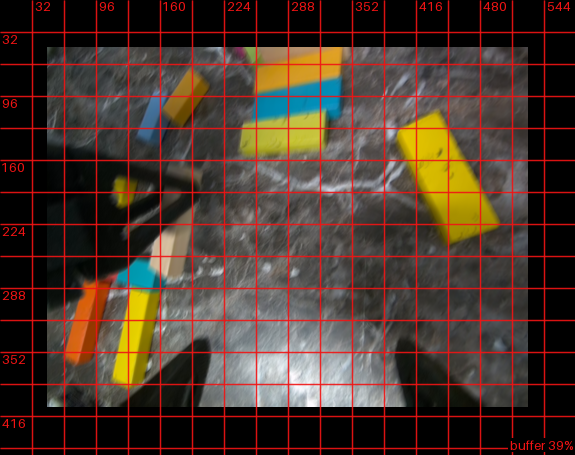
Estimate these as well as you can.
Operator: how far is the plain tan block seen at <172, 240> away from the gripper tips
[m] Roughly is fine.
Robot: 0.15
